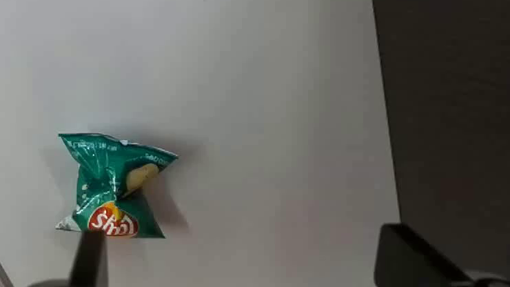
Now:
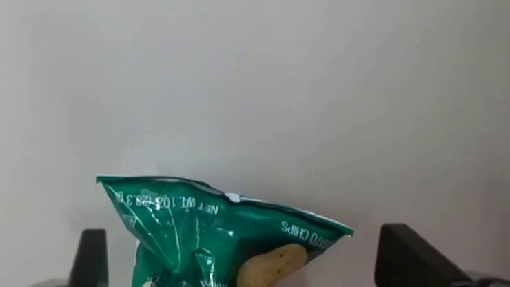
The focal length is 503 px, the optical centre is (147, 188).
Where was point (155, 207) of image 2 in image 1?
[87, 148]
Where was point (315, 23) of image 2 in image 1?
[166, 52]
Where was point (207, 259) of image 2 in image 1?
[111, 171]
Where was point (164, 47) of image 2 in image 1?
[89, 65]
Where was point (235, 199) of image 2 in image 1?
[125, 143]
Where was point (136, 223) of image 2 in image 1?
[78, 155]
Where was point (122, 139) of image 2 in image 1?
[68, 112]
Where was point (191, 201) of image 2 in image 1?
[104, 145]
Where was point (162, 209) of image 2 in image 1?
[90, 148]
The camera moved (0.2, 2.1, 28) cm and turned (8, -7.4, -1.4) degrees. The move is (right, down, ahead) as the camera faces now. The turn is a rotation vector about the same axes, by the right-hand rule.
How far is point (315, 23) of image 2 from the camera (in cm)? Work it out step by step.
Match in image 1: (166, 52)
Lens distortion: small
With the camera's turn undone = (166, 52) rotated by (-8, 7.4, 1.4) degrees = (233, 125)
Parallax in y = 125 - 23 = 102 px
Pixels from centre = 125 - 188 = -63 px
Depth = (focal length * move down - pixels from centre * move ahead) / parallax = (503 * 2.1 - (-63) * 28) / 102 = (1056.3 - (-1764)) / 102 = 2820.3 / 102 = 27.7 cm
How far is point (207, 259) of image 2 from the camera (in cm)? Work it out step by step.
Match in image 1: (111, 171)
Lens distortion: small
With the camera's turn undone = (111, 171) rotated by (-8, 7.4, 1.4) degrees = (176, 241)
Parallax in x = 176 - 207 = -31 px
Pixels from centre = 176 - 147 = 29 px
Depth = (focal length * move right - pixels from centre * move ahead) / parallax = (503 * 0.2 - 29 * 28) / (-31) = (100.6 - 812) / (-31) = -711.4 / (-31) = 22.9 cm
